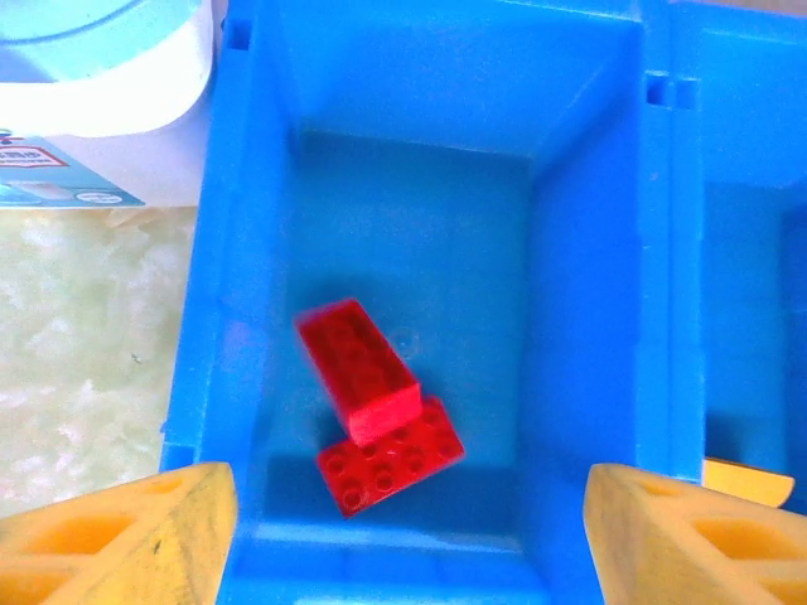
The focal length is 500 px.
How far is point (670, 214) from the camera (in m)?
0.164
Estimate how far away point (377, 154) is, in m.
0.267
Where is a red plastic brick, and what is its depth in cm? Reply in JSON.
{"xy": [362, 475], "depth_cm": 22.7}
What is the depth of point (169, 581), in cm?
7.0
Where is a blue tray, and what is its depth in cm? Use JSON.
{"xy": [547, 192], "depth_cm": 25.0}
